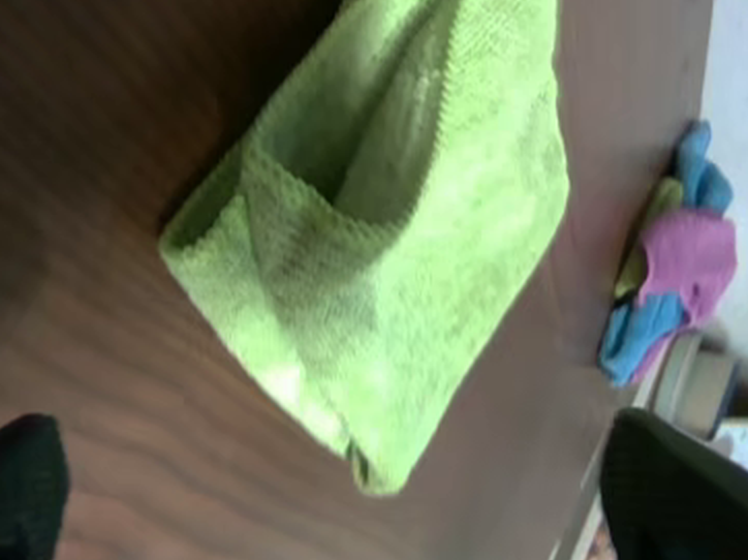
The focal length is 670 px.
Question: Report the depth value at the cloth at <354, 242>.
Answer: 0.120 m.

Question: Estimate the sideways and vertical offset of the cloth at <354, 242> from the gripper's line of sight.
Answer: Right by 0.007 m, up by 0.013 m.

